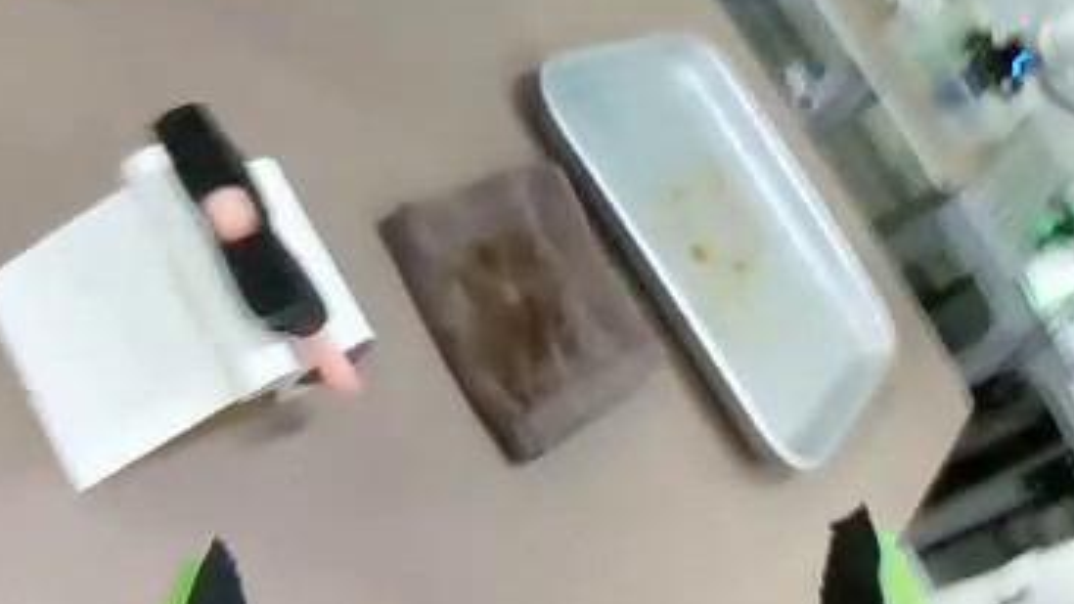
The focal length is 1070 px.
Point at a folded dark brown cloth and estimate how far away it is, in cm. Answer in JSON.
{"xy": [517, 306], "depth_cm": 63.8}
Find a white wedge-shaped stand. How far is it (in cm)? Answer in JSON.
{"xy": [112, 356], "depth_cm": 42.5}
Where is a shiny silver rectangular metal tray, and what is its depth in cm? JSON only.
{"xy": [779, 344], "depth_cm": 82.3}
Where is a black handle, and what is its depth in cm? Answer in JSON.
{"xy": [250, 268], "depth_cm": 35.3}
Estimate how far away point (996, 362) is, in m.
1.82
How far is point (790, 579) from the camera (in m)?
0.69
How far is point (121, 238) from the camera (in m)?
0.43
